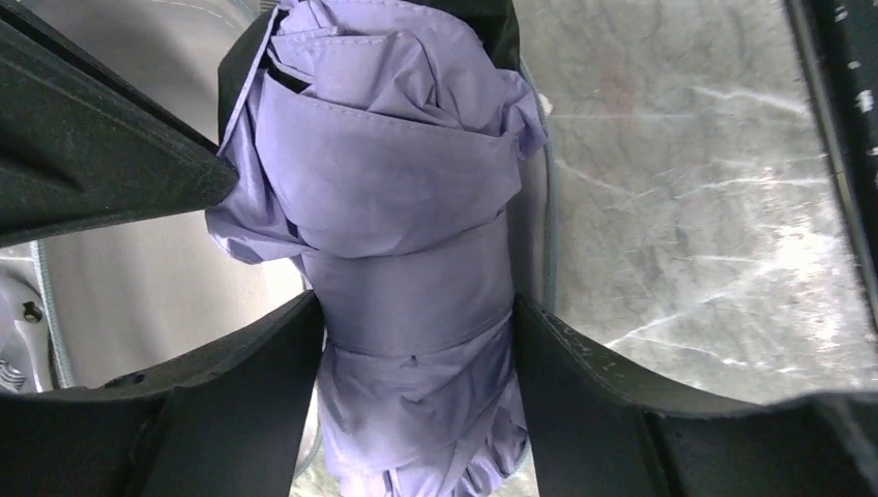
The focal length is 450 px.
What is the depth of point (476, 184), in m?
0.113
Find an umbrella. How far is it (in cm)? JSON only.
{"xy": [393, 176], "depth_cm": 10.8}
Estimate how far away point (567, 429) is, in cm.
8.8
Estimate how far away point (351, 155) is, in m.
0.108
